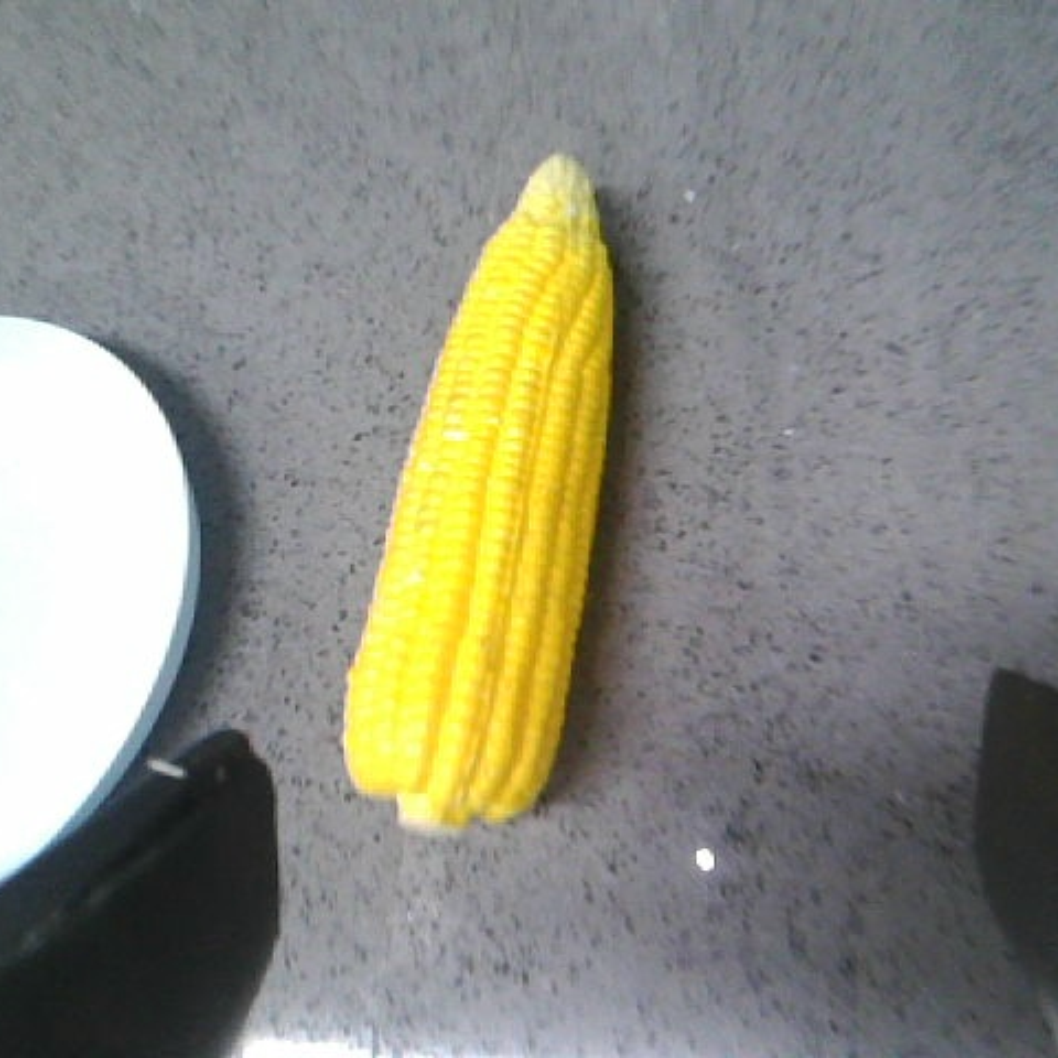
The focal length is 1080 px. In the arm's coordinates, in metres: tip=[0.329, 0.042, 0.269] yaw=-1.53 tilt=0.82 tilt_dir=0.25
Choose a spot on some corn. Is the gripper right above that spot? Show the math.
Corn: pixel (459, 673)
Spot straight below the gripper: (786, 913)
Gap right in the image: about -0.063 m
Gap up in the image: about 0.048 m
Image right, in the arm's axes = (cos(yaw), sin(yaw)) = (cos(-1.53), sin(-1.53)) = (0.041, -0.999)
Image up, in the arm's axes = (-sin(yaw), cos(yaw)) = (0.999, 0.041)
Move = gap right * image right + gap up * image up = -0.063 * (0.041, -0.999) + 0.048 * (0.999, 0.041) = (0.045, 0.065) m
Target = tip + move = (0.329, 0.042) + (0.045, 0.065) = (0.374, 0.107) m
Length of the move = sqrt(0.045^2 + 0.065^2) = 0.079 m
Lined up (within 0.02 m)? 0.079 >= 0.02, so no
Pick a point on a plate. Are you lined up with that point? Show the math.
Plate: pixel (54, 501)
Spot straight below the gripper: (786, 913)
Gap right in the image: about -0.209 m
Gap up in the image: about 0.124 m
Image right, in the arm's axes = (cos(yaw), sin(yaw)) = (cos(-1.53), sin(-1.53)) = (0.041, -0.999)
Image up, in the arm's axes = (-sin(yaw), cos(yaw)) = (0.999, 0.041)
Move = gap right * image right + gap up * image up = -0.209 * (0.041, -0.999) + 0.124 * (0.999, 0.041) = (0.115, 0.214) m
Target = tip + move = (0.329, 0.042) + (0.115, 0.214) = (0.444, 0.256) m
Length of the move = sqrt(0.115^2 + 0.214^2) = 0.243 m
Lined up (within 0.02 m)? 0.243 >= 0.02, so no
